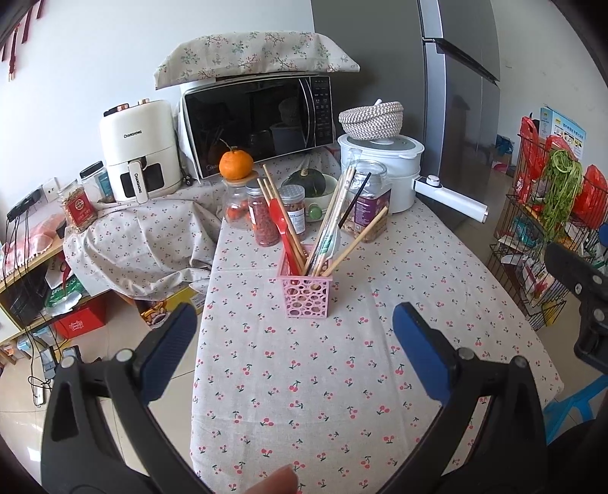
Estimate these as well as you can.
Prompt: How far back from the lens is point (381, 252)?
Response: 48.1 cm

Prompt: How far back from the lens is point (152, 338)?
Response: 7.3 cm

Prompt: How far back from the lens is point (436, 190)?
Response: 47.8 cm

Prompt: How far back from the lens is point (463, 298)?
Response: 34.4 cm

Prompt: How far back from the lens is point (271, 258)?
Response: 49.7 cm

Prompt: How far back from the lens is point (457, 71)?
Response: 44.3 cm

